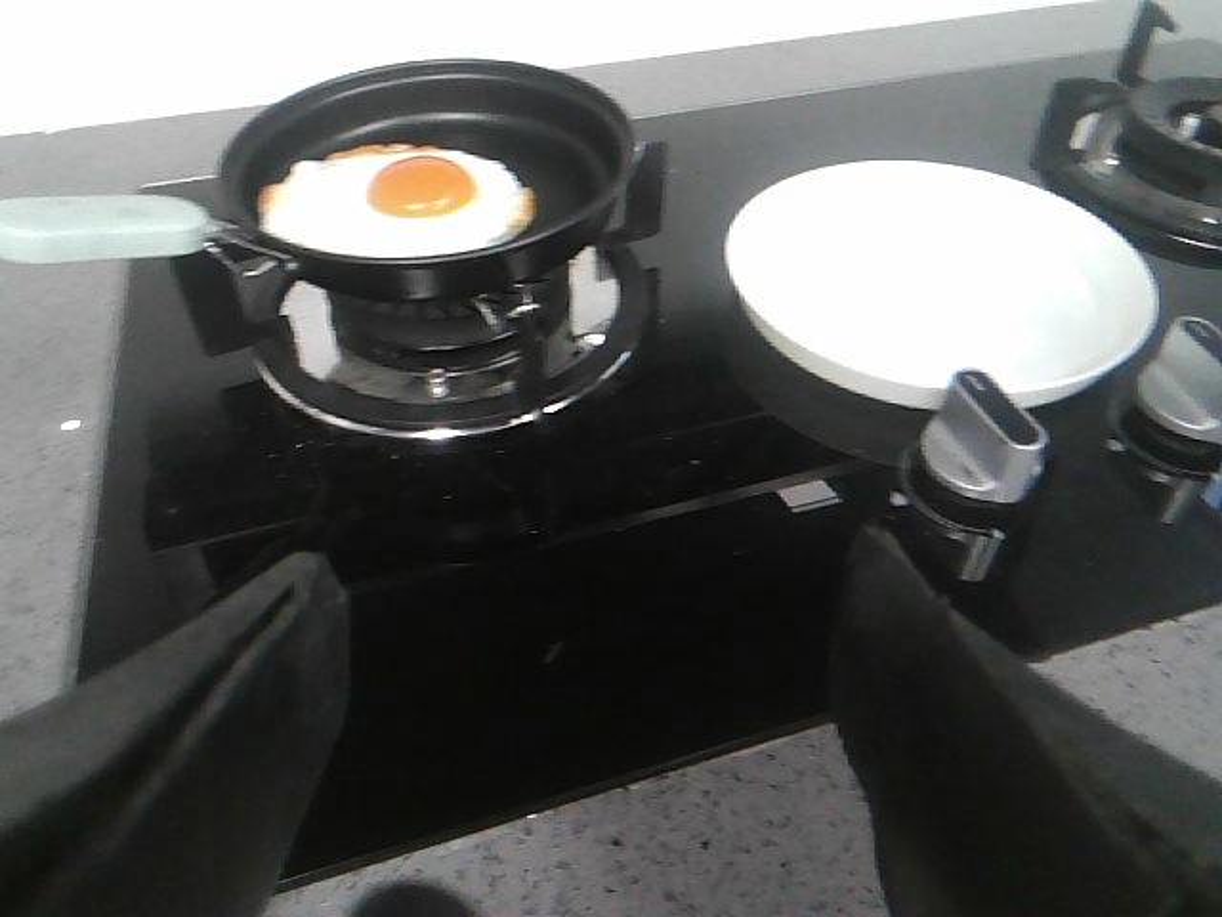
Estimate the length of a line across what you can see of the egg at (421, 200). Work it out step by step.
Actual size ≈ 10.8 cm
Edges: (260, 200), (533, 200)
Size in pixels = 533 - 260 = 273 px
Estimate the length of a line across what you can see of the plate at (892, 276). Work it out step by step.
Actual size ≈ 17.8 cm
Edges: (734, 284), (1154, 284)
Size in pixels = 1154 - 734 = 420 px
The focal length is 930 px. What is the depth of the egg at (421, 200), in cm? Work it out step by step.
Depth = focal length · actual size / size in pixels = 930 · 10.8 / 273 = 36.8 cm
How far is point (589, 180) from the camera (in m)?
0.396
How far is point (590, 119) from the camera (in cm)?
40.7
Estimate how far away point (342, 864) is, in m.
0.253
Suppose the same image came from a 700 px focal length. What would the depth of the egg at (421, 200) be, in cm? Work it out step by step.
Depth = focal length · actual size / size in pixels = 700 · 10.8 / 273 = 27.7 cm
